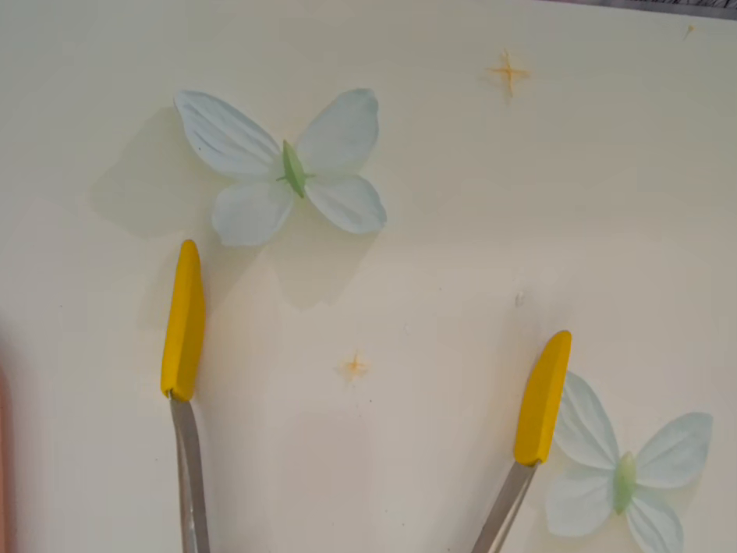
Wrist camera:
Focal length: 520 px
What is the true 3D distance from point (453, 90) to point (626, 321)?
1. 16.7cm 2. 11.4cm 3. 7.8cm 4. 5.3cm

1

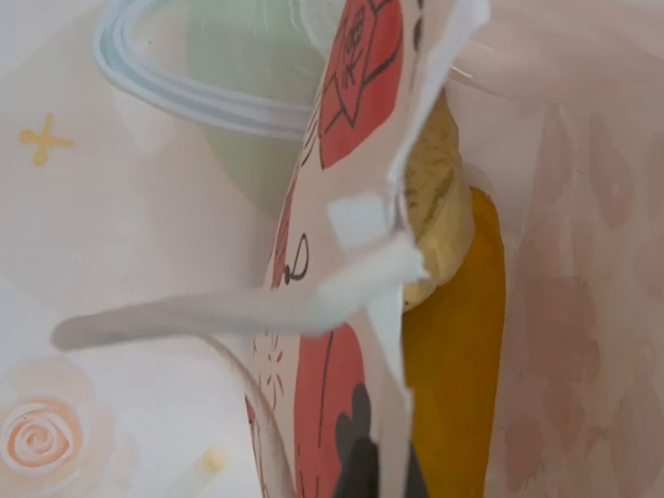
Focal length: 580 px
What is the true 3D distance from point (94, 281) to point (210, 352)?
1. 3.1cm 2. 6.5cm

2

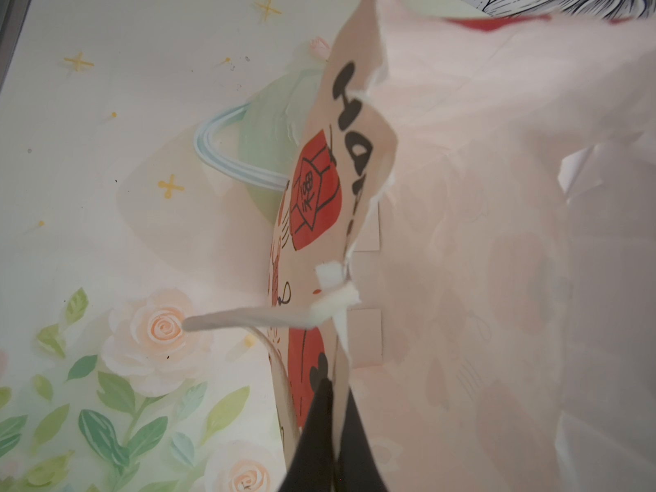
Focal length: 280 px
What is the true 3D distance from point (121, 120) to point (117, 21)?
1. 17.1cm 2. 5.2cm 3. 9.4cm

3

